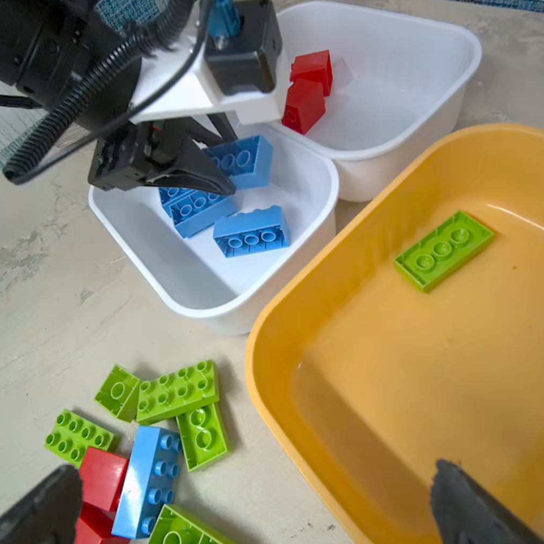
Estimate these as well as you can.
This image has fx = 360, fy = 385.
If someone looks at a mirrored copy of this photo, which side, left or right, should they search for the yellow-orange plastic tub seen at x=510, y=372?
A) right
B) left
B) left
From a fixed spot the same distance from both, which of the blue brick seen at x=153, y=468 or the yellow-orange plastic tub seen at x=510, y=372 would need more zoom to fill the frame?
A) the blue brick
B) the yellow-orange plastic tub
A) the blue brick
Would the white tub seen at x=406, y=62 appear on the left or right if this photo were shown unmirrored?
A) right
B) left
A) right
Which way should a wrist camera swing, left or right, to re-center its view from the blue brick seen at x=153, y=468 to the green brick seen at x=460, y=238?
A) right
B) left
A) right
